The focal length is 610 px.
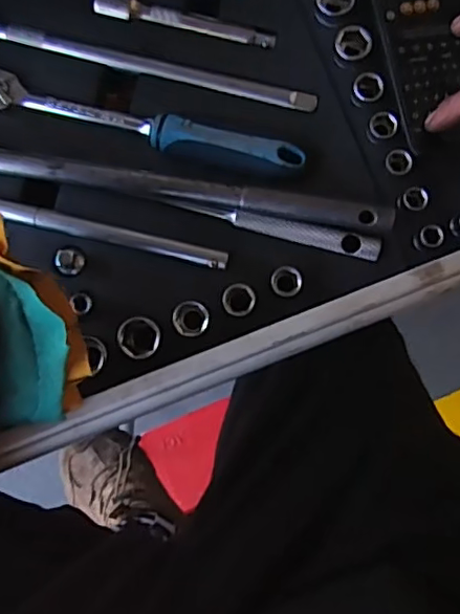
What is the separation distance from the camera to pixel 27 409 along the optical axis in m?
0.325

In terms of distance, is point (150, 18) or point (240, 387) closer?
point (150, 18)

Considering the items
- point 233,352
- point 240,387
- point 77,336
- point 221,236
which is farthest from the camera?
point 240,387

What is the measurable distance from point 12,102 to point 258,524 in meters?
0.332

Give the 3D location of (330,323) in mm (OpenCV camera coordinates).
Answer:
(59, 9, 355)

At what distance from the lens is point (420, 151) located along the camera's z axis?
385 millimetres

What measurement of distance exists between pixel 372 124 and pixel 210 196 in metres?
0.119

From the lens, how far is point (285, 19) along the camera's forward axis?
0.403 m

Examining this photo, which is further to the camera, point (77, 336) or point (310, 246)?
point (310, 246)

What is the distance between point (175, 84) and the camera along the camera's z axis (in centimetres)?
40.7

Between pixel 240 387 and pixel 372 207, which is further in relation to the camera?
pixel 240 387

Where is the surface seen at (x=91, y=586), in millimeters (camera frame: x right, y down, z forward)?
(-91, 185, 419)

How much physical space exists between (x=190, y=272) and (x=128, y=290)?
0.040 meters

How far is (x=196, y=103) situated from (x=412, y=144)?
146 mm

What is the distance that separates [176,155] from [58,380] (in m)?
0.173

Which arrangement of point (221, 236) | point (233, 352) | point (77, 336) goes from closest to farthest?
1. point (77, 336)
2. point (233, 352)
3. point (221, 236)

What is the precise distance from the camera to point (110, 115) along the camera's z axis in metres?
0.400

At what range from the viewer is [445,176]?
393mm

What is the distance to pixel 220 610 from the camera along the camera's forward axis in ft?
1.328

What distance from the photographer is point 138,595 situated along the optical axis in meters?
0.423

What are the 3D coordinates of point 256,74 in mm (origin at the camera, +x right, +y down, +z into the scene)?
(18, -158, 405)

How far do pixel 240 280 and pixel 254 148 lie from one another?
0.282 ft

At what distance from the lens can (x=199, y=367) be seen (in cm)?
35.4
